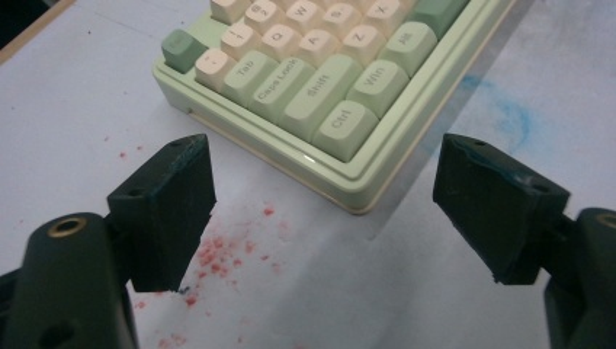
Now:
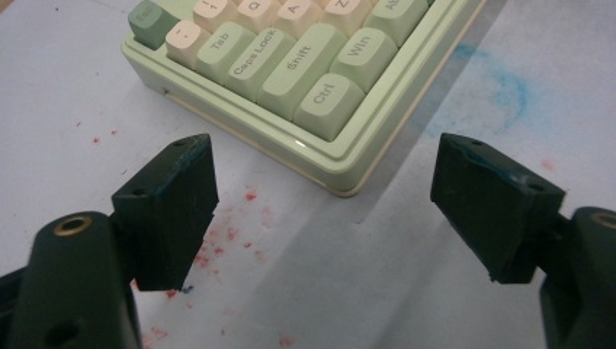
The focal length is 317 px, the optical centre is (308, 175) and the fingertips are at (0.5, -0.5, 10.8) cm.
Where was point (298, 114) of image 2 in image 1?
[316, 137]
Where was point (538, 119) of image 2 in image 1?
[540, 147]
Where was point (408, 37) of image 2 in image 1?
[419, 68]
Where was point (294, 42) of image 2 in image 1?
[314, 71]
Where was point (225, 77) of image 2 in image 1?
[249, 101]
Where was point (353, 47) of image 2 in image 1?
[369, 77]
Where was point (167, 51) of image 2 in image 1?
[196, 75]
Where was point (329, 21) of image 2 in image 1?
[346, 52]
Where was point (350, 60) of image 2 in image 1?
[366, 89]
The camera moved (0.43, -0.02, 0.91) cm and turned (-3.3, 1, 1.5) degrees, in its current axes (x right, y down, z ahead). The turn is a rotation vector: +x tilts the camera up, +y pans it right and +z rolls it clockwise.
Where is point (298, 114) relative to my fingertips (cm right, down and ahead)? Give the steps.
In image 1: (316, 137)
Lens distortion: small
With the camera's turn undone = (316, 137) rotated by (3.3, -1, -1.5) degrees = (309, 118)
Shift in x = 309 - 298 = 11 px
Pixels from centre = 309 - 308 = 1 px
Depth = (focal length · move right - pixels from centre · move ahead) / shift = (317 · 0.43 - 1 · 0.91) / 11 = (136.31 - 0.91) / 11 = 135.4 / 11 = 12.3 cm
Right of the camera = (x - centre x) · depth / focal length = (298 - 308) · 12.3 / 317 = -0.4 cm
Down from the camera = (y - centre y) · depth / focal length = (114 - 175) · 12.3 / 317 = -2.4 cm
From the fingertips = (right, down, depth) - fingertips = (-0.4, -2.4, 12.3) - (0.5, -0.5, 10.8) = (-0.9, -1.9, 1.5) cm
Between the fingers? no
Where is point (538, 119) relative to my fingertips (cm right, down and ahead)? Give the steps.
In image 1: (540, 147)
Lens distortion: small
With the camera's turn undone = (540, 147) rotated by (3.3, -1, -1.5) degrees = (532, 123)
Shift in x = 532 - 538 = -6 px, too small to triangulate
Depth by eye ≈ 11.6 cm
Right of the camera = (x - centre x) · depth / focal length = (538 - 308) · 11.6 / 317 = 8.4 cm
Down from the camera = (y - centre y) · depth / focal length = (119 - 175) · 11.6 / 317 = -2.0 cm
From the fingertips = (right, down, depth) - fingertips = (8.4, -2.0, 11.6) - (0.5, -0.5, 10.8) = (7.9, -1.5, 0.8) cm
Between the fingers? no
